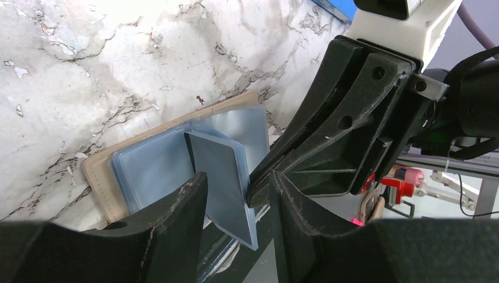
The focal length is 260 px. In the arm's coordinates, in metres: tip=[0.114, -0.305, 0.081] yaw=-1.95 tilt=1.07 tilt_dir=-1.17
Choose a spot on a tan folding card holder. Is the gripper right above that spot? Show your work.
Tan folding card holder: at (97, 170)
Going straight down, the gripper lands at: (175, 160)
Error right in the image ≈ -0.048 m
Error up in the image ≈ 0.002 m
Image right, in the arm's axes = (cos(yaw), sin(yaw)) = (cos(-1.95), sin(-1.95)) = (-0.370, -0.929)
Image up, in the arm's axes = (-sin(yaw), cos(yaw)) = (0.929, -0.370)
Move = error right · image right + error up · image up = -0.048 · (-0.370, -0.929) + 0.002 · (0.929, -0.370) = (0.020, 0.044) m
Goal = tip + move = (0.114, -0.305) + (0.020, 0.044) = (0.134, -0.261) m
Distance to move = √(0.020² + 0.044²) = 0.048 m
Lined up (within 0.02 m)? 0.048 ≥ 0.02, so no
